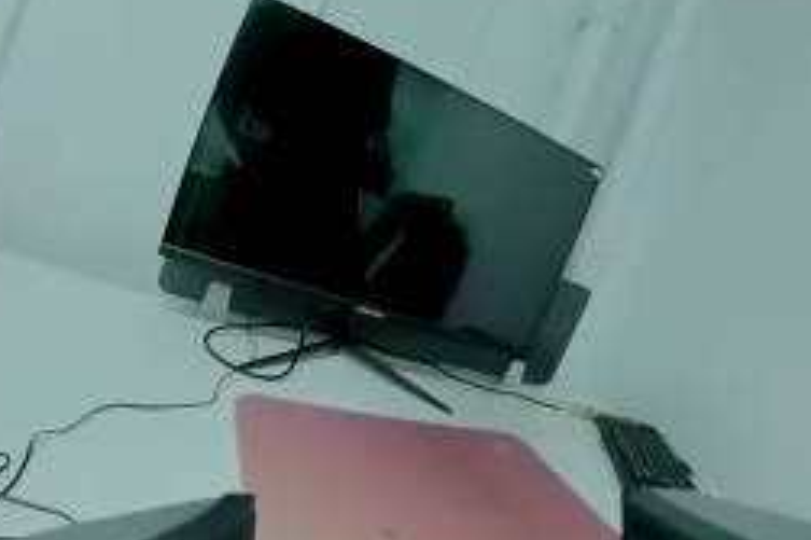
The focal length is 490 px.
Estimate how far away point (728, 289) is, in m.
1.05
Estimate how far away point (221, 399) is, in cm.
52.1
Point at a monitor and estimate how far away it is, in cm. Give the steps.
Pixel: (357, 182)
Opposite edges: (332, 312), (433, 78)
Span in pixels = sqrt((433 - 332)^2 + (312 - 78)^2) = 255 px
Real span: about 37.4 cm
Distance = focal length * real span / span in pixels = 490 * 37.4 / 255 = 71.9 cm
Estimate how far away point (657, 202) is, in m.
1.23
